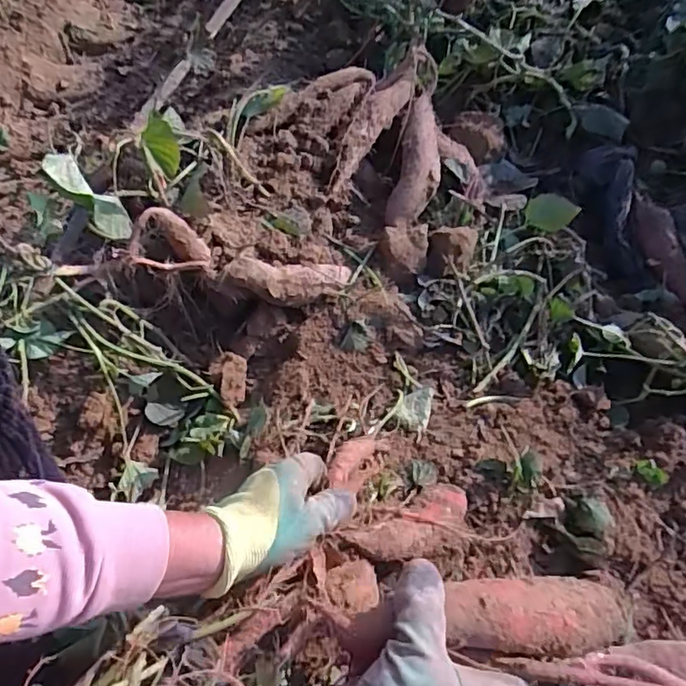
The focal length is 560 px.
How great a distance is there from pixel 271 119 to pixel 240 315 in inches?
10.81

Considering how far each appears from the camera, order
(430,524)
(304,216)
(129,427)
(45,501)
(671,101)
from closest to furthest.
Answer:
(45,501)
(430,524)
(129,427)
(304,216)
(671,101)

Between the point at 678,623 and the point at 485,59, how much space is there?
0.791 metres

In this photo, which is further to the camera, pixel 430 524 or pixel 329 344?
pixel 329 344

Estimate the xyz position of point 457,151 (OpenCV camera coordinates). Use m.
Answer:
(0.160, -0.273, 0.828)

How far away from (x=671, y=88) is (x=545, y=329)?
16.93 inches

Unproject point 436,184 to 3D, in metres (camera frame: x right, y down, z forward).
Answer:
(0.125, -0.217, 0.791)

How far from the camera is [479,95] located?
3.052 ft

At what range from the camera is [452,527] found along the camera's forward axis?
20.54 inches

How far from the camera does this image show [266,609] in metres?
0.387

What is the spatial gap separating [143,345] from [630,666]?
1.918 feet

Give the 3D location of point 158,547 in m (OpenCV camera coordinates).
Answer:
(-0.115, 0.127, 0.340)

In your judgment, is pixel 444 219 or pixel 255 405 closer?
pixel 255 405

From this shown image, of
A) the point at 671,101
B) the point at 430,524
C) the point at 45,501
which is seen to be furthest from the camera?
the point at 671,101

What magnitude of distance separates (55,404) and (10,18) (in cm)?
88.2

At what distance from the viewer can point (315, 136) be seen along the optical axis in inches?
30.33

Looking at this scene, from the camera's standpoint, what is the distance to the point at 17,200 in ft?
3.146

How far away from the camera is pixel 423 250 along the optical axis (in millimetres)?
750

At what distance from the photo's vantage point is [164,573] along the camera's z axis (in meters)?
0.345

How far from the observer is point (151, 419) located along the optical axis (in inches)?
25.59

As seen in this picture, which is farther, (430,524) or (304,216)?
(304,216)

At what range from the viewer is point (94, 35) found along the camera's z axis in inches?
45.49

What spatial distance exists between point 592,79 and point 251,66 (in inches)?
20.99
